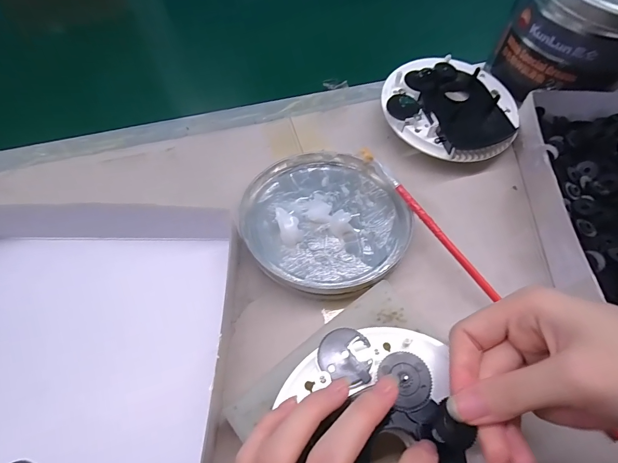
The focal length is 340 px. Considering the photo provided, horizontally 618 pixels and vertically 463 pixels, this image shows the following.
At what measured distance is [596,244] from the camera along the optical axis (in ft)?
0.805

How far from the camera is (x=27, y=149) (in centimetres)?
32.3

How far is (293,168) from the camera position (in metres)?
0.304

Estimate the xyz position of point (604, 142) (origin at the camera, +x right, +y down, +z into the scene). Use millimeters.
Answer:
(267, -80, 301)

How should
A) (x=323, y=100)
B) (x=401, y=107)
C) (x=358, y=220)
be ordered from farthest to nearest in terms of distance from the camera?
1. (x=323, y=100)
2. (x=401, y=107)
3. (x=358, y=220)

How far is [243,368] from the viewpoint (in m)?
0.226

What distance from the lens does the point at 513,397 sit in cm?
13.3

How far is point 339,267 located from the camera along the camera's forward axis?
24.7 centimetres

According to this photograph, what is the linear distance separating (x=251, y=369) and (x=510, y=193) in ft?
0.846

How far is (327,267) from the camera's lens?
247 millimetres

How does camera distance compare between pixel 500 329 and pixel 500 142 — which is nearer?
pixel 500 329

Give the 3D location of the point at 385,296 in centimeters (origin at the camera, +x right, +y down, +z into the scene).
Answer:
(4.9, 4.3, 21.9)

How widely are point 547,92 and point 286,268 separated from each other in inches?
10.96

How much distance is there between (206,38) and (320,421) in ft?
2.649

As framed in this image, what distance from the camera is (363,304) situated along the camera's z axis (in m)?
0.218

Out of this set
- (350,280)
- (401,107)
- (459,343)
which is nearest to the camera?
(459,343)

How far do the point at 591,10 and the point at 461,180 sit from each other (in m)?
0.154

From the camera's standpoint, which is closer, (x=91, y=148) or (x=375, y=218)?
(x=375, y=218)

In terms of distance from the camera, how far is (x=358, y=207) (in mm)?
280

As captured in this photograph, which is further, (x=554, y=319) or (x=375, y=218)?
(x=375, y=218)

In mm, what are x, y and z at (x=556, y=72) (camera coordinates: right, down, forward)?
(219, -140, 297)

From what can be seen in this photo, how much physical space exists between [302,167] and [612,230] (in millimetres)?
255

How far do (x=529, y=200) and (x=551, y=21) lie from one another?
0.495 feet
